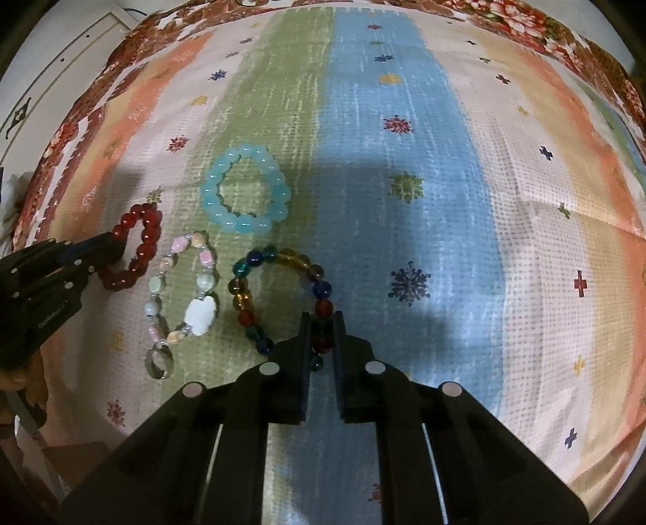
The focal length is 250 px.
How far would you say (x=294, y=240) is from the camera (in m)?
0.138

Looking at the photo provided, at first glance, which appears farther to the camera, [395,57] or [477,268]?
[395,57]

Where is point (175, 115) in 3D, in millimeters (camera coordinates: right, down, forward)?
(-158, -156, 197)

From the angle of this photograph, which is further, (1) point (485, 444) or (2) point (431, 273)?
(2) point (431, 273)

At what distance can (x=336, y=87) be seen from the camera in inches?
6.97

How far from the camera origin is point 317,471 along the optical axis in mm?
97

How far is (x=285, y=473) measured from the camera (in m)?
0.098

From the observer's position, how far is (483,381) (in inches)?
3.98

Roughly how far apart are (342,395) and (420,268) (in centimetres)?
8.2

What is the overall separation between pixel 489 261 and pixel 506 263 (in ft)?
0.043

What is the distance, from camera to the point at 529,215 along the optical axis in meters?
0.124

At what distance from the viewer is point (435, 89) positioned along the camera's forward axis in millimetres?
166

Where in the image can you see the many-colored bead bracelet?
(242, 279)

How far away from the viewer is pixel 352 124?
16.1cm

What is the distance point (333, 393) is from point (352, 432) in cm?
2.4

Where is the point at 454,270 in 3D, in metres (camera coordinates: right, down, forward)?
(0.072, 0.005, 0.122)
